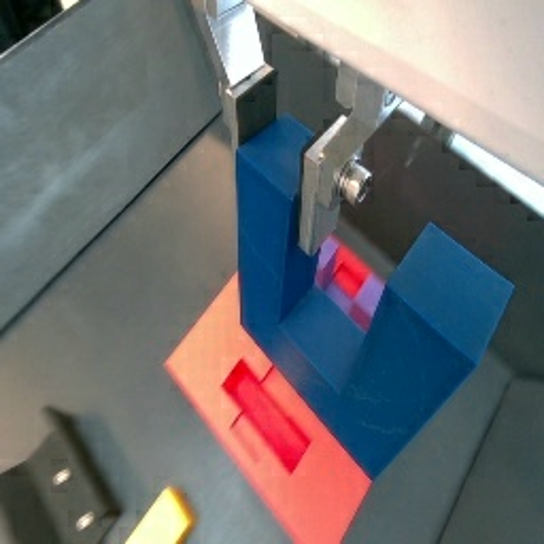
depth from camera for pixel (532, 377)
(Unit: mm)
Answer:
394 mm
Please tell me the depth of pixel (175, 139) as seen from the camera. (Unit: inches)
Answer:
22.0 in
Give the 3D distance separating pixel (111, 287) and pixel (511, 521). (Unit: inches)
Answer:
20.5 in
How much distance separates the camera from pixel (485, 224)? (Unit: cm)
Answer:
36.5 cm
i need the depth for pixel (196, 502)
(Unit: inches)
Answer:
15.0 in
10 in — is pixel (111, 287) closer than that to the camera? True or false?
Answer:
false
